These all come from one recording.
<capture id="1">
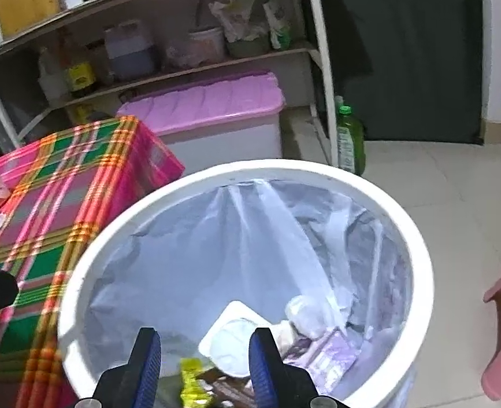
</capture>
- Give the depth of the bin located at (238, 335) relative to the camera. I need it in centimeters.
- 26.7 cm.
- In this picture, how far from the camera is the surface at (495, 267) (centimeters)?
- 76.4 cm.
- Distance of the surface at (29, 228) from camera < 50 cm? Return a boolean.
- True
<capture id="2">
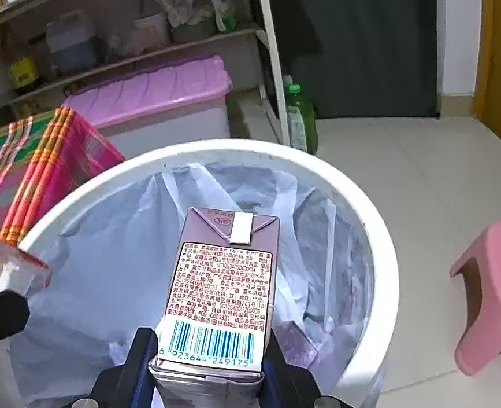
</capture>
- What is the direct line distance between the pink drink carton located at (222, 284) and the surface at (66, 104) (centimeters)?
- 112.5 cm.
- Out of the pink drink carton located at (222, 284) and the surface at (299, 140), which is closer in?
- The pink drink carton located at (222, 284).
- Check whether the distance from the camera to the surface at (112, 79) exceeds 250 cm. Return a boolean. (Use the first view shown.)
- False
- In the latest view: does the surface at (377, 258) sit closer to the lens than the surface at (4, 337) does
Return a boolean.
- False
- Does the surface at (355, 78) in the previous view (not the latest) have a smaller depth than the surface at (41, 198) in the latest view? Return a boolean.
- False
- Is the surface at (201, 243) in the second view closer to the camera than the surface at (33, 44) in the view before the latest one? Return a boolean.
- True
